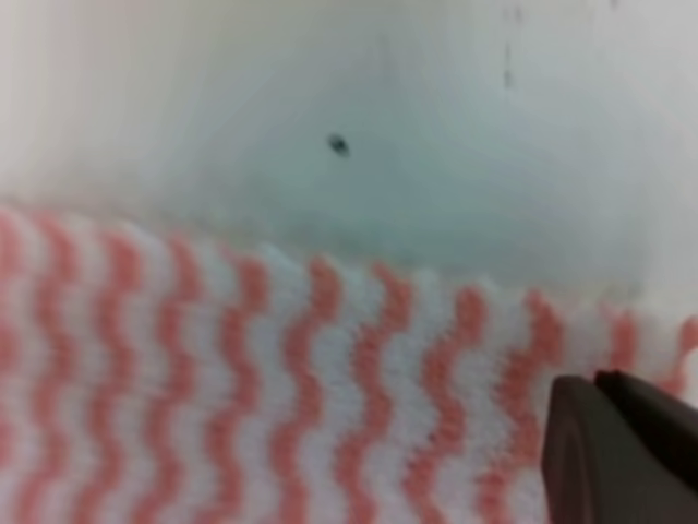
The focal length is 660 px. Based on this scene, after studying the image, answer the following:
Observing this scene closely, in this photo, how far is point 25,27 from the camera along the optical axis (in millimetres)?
155

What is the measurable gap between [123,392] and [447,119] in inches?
3.69

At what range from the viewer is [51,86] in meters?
0.155

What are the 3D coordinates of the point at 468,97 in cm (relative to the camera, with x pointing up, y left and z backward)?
(3.9, -2.8, -14.3)

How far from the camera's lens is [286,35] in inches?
5.79

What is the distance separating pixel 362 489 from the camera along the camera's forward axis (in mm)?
144

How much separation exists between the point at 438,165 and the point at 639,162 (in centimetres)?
4.1

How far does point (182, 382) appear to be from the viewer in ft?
0.485

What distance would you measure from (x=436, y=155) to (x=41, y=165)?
91 mm

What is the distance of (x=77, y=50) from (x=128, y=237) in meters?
0.045

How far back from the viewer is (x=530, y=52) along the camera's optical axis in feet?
0.461

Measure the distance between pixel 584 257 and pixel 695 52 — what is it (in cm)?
4.7

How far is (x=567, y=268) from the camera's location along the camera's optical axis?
0.461 feet

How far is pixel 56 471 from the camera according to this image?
15.3 centimetres

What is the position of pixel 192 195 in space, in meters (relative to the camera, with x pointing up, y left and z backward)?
(0.019, 0.033, -0.152)

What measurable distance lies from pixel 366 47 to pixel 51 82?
7.3 centimetres

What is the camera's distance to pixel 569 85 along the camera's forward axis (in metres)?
0.140

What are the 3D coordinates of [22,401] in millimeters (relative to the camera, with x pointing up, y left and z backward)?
(-28, 72, -154)
